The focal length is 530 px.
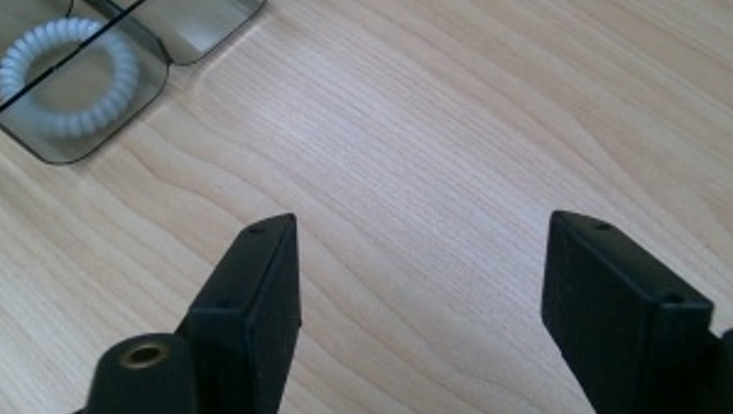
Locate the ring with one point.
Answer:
(67, 74)

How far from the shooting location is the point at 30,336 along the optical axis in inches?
7.28

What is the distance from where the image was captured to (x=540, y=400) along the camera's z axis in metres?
0.18

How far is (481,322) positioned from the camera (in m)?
0.19

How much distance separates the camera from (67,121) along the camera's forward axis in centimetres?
19.0

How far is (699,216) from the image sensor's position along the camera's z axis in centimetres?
20.6

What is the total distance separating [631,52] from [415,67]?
0.10 m

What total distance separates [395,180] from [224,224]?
0.07 metres

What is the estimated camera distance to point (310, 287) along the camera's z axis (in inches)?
7.61

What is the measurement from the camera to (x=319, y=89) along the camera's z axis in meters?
0.23

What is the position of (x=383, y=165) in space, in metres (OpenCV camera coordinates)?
(0.007, -0.017, 0.213)

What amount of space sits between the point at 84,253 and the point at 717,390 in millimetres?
198

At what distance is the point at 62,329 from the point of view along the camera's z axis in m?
0.19

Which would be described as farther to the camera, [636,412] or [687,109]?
[687,109]

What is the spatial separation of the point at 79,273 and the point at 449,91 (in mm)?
161

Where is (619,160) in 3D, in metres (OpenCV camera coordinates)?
(0.103, -0.019, 0.215)

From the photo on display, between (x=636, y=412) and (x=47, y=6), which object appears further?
(x=47, y=6)

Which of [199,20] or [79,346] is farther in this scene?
[199,20]
